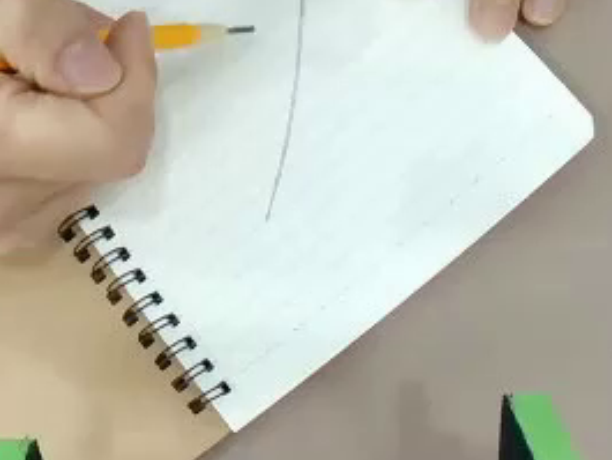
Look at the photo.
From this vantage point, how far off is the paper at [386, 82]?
About 0.247 metres
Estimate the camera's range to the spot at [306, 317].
About 0.243 metres
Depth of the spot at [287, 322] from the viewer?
About 0.243 metres
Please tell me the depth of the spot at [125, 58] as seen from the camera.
About 0.199 metres
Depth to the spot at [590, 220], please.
About 0.241 metres
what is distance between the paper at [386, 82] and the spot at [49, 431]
About 0.150 metres
